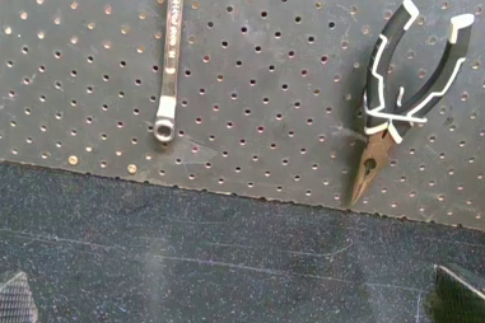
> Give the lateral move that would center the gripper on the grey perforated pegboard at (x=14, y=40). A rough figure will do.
Roughly 18 centimeters left for the grey perforated pegboard at (x=14, y=40).
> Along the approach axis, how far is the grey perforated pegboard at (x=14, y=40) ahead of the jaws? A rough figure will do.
Still 25 centimeters.
